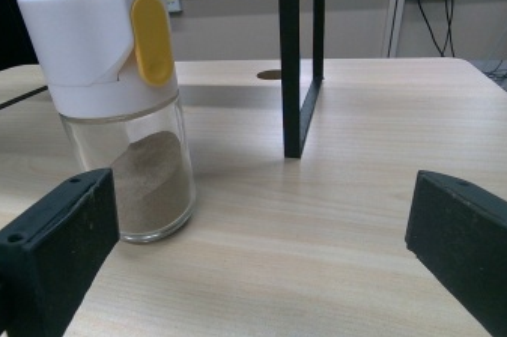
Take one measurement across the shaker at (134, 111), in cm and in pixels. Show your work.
Physical size ≈ 6.7 cm
Opposite edges: (62, 123), (180, 104)
Size in pixels = sqrt((180 - 62)^2 + (123 - 104)^2) = 120 px
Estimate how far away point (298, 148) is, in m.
0.296
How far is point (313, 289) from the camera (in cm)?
17.6
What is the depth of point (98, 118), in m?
0.175
